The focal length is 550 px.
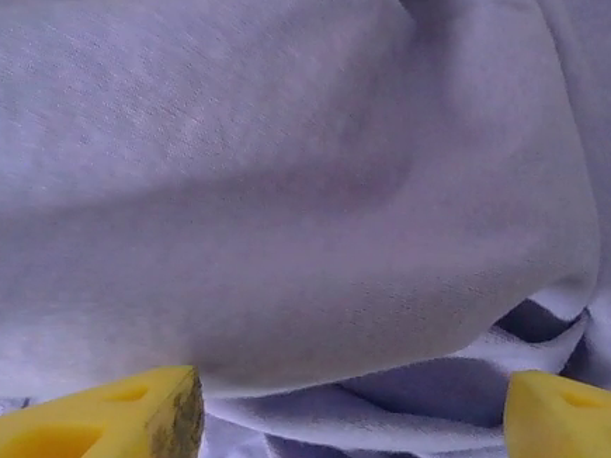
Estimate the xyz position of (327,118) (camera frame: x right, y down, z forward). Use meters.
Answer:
(0.005, -0.023, 0.116)

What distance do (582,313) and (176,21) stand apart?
4.57 inches

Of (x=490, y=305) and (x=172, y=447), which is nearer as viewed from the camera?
(x=172, y=447)

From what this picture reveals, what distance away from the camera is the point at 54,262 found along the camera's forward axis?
4.03 inches

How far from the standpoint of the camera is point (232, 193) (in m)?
0.111

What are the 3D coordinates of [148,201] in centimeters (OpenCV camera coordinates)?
(-3.0, -0.5, 10.7)

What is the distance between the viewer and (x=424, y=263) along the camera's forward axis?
0.110m

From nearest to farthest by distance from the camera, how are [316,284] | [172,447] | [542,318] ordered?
[172,447] < [316,284] < [542,318]

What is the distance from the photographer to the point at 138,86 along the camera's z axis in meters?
0.105

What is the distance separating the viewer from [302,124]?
11.4 centimetres

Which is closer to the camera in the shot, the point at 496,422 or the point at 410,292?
the point at 410,292

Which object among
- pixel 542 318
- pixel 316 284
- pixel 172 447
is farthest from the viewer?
pixel 542 318

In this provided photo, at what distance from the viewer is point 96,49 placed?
104 mm

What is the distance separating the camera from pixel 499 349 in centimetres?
13.1

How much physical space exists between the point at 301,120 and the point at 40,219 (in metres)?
0.053

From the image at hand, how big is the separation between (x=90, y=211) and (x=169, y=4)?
0.043m

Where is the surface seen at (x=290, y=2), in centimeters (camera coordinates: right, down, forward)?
(-0.3, -4.8, 11.4)

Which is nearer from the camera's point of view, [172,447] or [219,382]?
[172,447]

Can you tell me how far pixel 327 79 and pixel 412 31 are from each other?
0.101 ft

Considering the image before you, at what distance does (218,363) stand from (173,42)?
0.061m

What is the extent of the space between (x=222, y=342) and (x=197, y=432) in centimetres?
1.5

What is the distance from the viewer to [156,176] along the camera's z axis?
0.107 meters

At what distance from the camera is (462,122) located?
0.123 m
